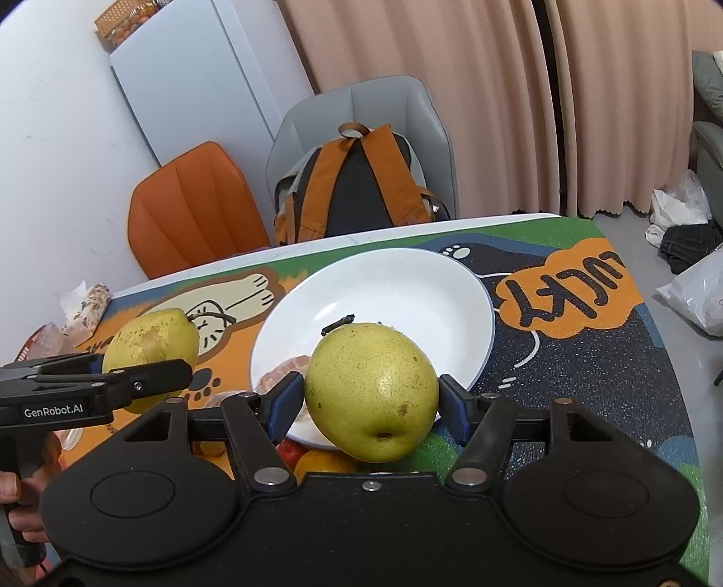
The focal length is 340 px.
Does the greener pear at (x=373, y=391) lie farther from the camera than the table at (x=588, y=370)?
no
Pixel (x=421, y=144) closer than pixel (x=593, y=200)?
yes
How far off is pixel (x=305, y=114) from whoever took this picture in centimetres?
75.7 cm
